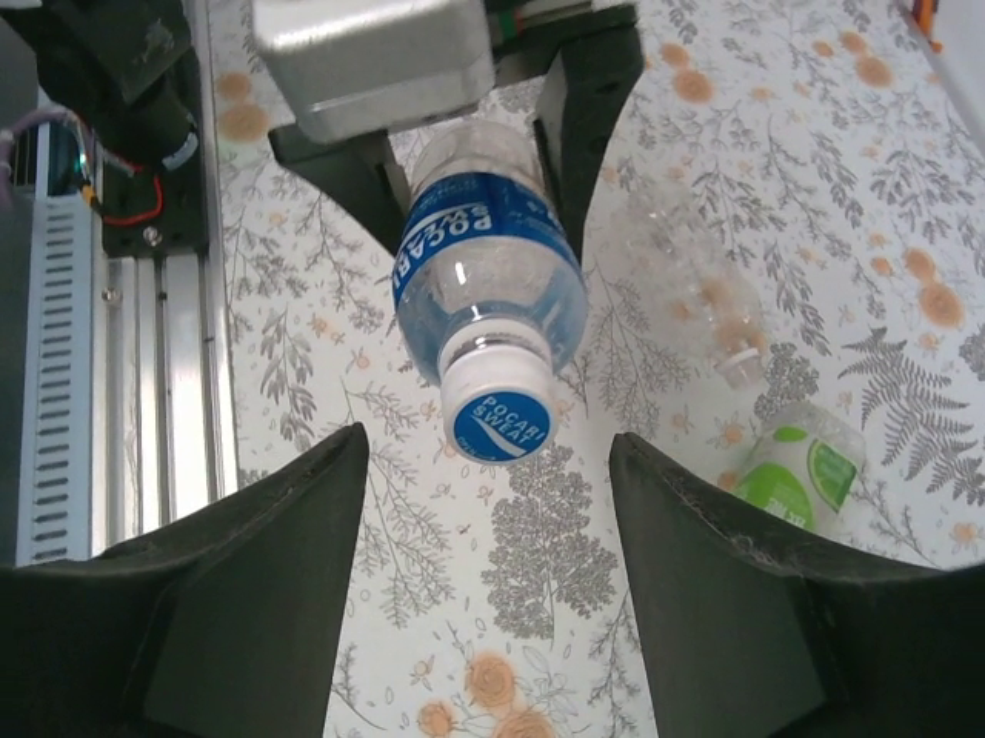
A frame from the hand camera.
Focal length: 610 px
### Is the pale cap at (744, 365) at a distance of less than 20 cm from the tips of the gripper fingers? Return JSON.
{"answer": false}

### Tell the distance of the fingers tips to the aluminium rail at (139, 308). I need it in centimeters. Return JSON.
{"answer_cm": 37.9}

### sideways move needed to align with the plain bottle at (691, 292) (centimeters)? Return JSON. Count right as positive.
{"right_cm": 15.8}

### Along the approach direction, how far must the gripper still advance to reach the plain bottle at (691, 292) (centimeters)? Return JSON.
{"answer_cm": 27.9}

